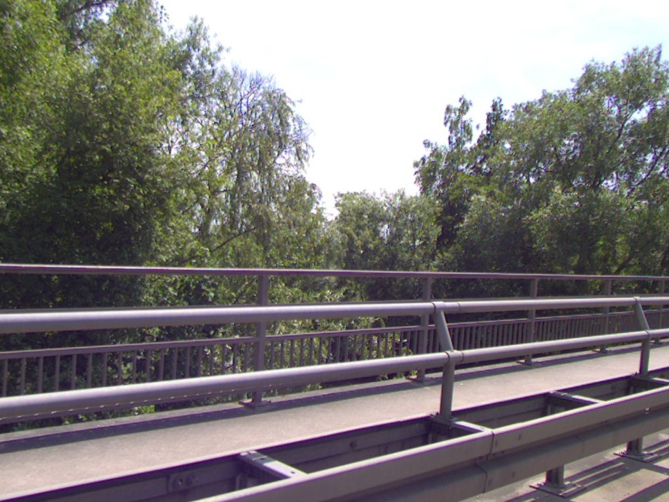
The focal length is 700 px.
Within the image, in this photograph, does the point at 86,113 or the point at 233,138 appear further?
the point at 233,138

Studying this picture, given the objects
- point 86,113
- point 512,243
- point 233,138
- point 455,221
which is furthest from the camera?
point 455,221

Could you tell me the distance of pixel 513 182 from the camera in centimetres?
3939

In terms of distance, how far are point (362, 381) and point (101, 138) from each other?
15.1 ft

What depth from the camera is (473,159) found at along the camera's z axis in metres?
47.5

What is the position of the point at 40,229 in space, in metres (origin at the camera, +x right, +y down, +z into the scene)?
(-4.24, -0.30, 9.80)

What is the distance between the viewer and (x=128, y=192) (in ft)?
32.8

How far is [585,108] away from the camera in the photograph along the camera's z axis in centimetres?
3691

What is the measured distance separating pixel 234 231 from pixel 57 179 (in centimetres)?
504

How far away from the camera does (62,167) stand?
33.2 feet

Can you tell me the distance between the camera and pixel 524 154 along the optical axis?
37.4 metres

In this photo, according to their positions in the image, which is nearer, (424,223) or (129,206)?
(129,206)

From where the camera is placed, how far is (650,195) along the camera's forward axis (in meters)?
39.0

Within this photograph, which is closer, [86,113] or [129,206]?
[86,113]

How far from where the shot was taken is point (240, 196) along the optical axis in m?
14.1

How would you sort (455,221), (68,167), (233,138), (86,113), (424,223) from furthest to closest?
(455,221), (424,223), (233,138), (68,167), (86,113)

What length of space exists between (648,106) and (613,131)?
2591 mm

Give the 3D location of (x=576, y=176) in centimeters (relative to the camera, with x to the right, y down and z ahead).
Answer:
(1317, -391, 4055)

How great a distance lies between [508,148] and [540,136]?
2.14 m

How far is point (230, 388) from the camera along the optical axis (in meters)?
11.8

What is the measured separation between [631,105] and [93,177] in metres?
35.8

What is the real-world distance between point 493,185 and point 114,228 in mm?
34489

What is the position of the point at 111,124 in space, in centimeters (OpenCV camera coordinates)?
(-324, -176, 998)
